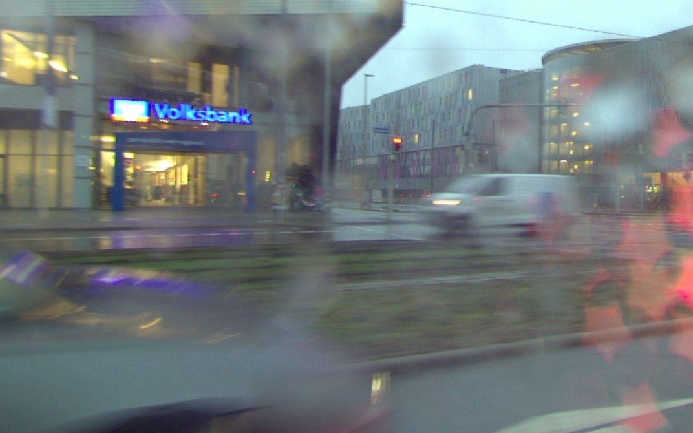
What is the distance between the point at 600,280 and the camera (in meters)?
8.54

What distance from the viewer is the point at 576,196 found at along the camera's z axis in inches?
781

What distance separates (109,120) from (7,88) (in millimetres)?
4433

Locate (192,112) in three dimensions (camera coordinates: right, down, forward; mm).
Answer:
(-7703, -5159, 34323)

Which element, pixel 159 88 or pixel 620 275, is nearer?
pixel 620 275

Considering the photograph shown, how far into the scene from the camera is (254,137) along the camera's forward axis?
33.1m

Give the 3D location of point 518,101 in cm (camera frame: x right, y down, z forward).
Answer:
(840, -542, 3013)

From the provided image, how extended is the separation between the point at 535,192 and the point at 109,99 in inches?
891

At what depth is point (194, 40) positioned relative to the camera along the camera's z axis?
34.4 metres

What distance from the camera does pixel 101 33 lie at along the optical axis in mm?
33121

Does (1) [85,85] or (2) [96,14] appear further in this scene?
(1) [85,85]

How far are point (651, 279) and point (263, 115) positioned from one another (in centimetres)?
2948

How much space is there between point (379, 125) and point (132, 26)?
570 inches

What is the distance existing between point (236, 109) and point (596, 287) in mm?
29281

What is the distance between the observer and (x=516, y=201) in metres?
19.4

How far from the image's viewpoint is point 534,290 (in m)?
7.89

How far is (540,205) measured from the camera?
19.5m

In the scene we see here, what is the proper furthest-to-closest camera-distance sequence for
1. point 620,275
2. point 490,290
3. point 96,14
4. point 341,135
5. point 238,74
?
point 341,135 > point 238,74 > point 96,14 > point 620,275 > point 490,290

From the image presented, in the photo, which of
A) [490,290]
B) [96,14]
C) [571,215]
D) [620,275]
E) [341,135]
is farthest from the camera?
[341,135]

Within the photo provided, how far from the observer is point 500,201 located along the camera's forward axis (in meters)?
19.2

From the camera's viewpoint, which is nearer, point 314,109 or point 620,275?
point 620,275

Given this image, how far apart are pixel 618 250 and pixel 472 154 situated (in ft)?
56.8

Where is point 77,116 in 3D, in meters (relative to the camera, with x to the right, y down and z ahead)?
(-11.90, -4.43, 31.10)
